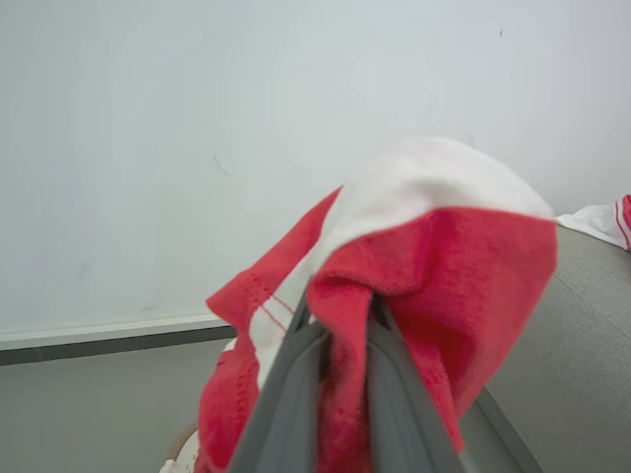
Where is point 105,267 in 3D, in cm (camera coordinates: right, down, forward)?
(-32.9, 4.8, 54.2)

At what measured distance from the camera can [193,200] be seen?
1.714 feet

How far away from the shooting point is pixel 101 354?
0.63 metres

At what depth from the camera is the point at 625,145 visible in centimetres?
70.8

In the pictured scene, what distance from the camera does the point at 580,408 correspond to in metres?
0.39

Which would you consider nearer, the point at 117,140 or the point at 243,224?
the point at 117,140

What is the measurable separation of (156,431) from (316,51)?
0.61 metres

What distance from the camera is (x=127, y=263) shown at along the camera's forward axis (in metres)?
0.55

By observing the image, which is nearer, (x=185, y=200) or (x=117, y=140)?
(x=117, y=140)

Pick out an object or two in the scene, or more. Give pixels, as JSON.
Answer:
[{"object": "clothing", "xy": [443, 265]}]

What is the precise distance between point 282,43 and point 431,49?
8.58 inches

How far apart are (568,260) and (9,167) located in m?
0.77

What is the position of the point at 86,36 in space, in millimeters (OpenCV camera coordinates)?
(-253, -221, 384)

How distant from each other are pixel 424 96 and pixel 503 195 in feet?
1.66

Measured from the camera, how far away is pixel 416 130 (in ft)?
1.83

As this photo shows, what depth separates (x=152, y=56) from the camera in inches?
16.19

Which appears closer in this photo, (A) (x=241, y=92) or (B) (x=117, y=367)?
(A) (x=241, y=92)

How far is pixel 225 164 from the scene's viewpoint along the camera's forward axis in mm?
505
